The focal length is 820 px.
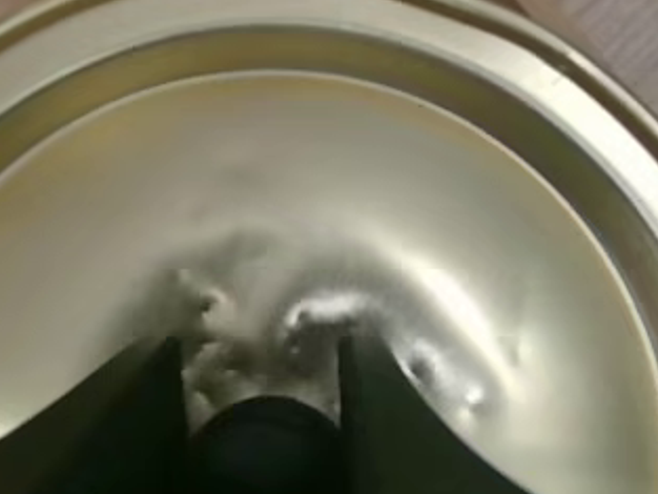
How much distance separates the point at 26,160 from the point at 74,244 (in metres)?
0.017

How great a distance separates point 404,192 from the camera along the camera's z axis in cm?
14.0

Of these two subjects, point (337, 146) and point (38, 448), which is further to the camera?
point (337, 146)

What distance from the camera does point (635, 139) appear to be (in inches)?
5.42

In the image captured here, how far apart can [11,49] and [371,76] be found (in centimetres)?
6.1

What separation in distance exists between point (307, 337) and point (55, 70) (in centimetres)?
6.1

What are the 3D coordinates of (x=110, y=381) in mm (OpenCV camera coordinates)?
(-29, 17, 110)

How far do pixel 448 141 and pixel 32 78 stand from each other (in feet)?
0.232

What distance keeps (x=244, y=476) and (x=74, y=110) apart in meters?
0.068

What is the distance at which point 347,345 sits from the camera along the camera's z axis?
0.128 metres

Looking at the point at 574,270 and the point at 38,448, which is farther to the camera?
the point at 574,270

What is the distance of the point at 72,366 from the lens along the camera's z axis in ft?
0.455

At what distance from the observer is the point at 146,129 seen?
140 millimetres

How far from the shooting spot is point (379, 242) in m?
0.139

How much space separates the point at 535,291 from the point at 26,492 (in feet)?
0.290

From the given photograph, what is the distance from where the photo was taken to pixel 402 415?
0.322 ft

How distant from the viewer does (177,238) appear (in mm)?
139

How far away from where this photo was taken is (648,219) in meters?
0.138

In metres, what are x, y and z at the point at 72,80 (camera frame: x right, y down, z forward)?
(-0.043, -0.028, 0.136)

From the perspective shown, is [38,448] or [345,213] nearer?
[38,448]

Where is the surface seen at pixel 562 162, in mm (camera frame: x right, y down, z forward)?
(40, -15, 139)
